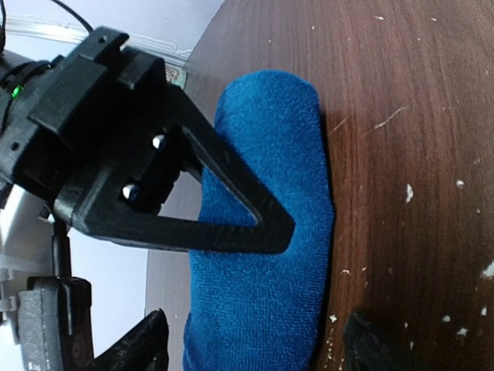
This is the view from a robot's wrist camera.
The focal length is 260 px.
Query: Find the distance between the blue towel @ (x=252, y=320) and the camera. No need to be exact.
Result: ~9 cm.
